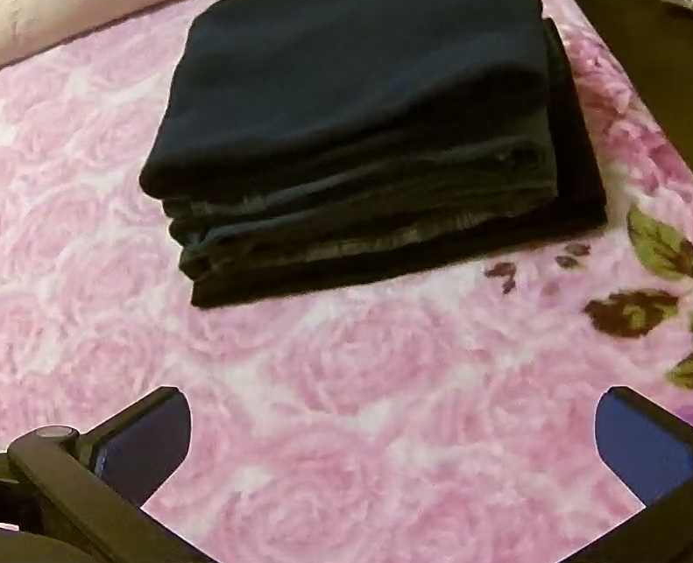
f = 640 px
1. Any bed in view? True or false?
true
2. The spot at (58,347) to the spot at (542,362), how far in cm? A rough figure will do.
Estimated: 43 cm.
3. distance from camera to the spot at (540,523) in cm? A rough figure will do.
37 cm, roughly.
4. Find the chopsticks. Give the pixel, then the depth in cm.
I'd need a view that shows the chopsticks, and this one doesn't.
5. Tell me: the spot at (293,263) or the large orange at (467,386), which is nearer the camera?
I don't see any large orange in this image.
